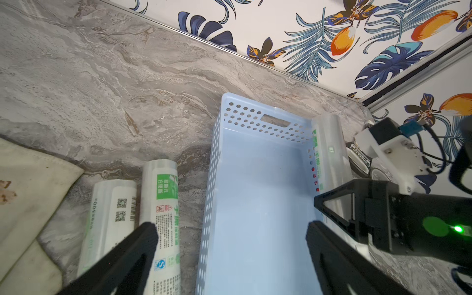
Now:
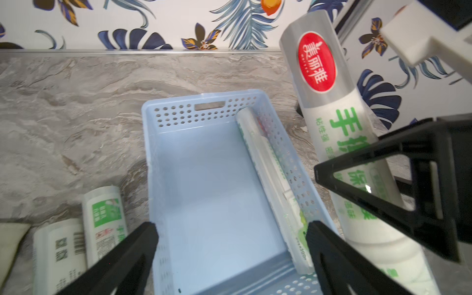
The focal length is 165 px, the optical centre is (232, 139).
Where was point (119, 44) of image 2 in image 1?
[192, 29]
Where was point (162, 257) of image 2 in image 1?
[215, 255]
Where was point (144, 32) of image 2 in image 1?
[220, 27]
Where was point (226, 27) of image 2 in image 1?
[291, 51]
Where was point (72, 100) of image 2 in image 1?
[144, 63]
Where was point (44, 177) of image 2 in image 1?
[105, 127]
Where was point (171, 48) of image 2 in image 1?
[235, 50]
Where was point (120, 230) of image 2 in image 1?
[176, 211]
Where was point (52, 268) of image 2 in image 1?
[111, 227]
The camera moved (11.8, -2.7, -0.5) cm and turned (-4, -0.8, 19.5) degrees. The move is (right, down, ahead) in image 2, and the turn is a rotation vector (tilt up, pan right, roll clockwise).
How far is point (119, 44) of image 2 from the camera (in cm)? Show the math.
In image 1: (192, 29)
Lens distortion: small, but non-square pixels can throw off triangulation
Depth ≈ 49.0 cm
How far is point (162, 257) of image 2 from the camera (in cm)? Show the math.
In image 1: (215, 255)
Lens distortion: small, but non-square pixels can throw off triangulation
Depth ≈ 21.7 cm
